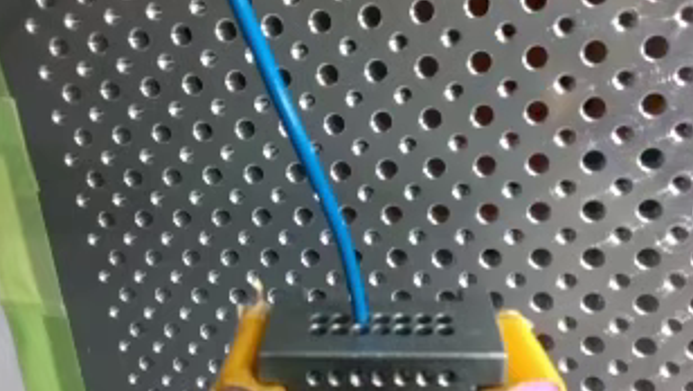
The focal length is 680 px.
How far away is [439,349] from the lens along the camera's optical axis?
10.7cm

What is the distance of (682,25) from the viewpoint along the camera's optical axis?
23.2cm

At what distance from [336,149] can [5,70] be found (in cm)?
15.7

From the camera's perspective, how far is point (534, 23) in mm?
245

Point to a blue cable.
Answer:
(286,124)

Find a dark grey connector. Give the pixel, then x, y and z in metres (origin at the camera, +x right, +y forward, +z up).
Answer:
(381,351), at (0.006, 0.108, -0.025)

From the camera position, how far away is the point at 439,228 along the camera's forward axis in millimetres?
282

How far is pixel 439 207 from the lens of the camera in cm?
28.3

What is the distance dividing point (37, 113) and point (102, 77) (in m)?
0.041

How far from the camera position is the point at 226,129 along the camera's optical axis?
29.4cm

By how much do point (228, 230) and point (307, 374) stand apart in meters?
0.208

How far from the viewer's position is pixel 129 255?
13.07 inches

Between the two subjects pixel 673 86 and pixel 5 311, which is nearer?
pixel 673 86

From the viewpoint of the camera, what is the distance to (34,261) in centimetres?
35.1

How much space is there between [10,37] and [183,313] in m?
0.147

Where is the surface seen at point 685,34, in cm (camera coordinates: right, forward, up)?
(11.6, 23.2, 5.5)

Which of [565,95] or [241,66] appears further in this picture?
[241,66]

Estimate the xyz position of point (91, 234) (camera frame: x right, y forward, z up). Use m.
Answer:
(-0.124, 0.335, -0.019)

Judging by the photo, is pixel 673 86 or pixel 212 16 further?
pixel 212 16
